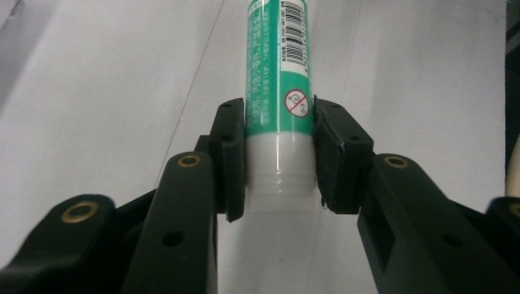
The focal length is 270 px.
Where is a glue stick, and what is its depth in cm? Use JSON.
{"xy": [280, 169], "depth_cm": 8.3}
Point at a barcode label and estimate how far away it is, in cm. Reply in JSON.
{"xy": [293, 27], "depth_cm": 9.2}
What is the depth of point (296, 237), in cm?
14.4
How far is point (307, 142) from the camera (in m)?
0.087
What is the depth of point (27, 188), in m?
0.138
